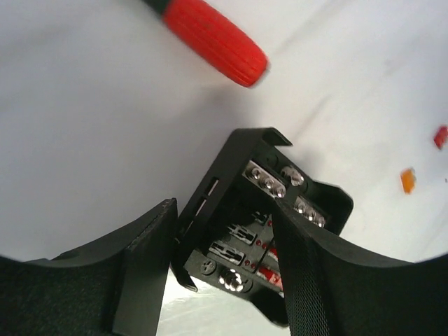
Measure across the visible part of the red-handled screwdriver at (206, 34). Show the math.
Actual span ≈ 2.2 cm
Edge pixels: (193, 50), (222, 15)
Span in the image = sqrt((222 - 193)^2 + (50 - 15)^2) = 45 px
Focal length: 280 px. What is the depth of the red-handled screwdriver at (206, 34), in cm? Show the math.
Distance = focal length * actual span / span in the image = 280 * 2.2 / 45 = 13.7 cm
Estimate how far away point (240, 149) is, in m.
0.146
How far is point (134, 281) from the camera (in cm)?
8.2
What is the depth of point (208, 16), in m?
0.131
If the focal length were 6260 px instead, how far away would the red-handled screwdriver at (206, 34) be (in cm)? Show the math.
Distance = focal length * actual span / span in the image = 6260 * 2.2 / 45 = 306.0 cm
